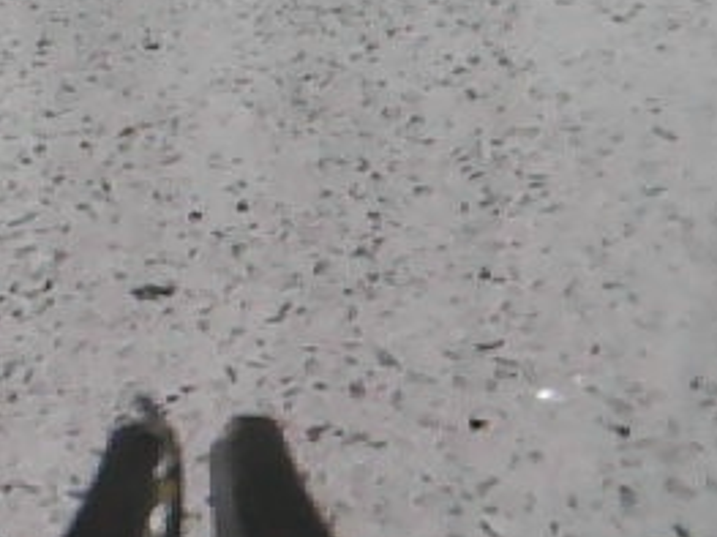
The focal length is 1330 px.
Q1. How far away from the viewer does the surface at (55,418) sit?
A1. 171 millimetres.

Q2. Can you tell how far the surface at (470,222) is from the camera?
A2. 203 millimetres.

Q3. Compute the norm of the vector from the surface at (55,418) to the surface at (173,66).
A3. 83 millimetres.

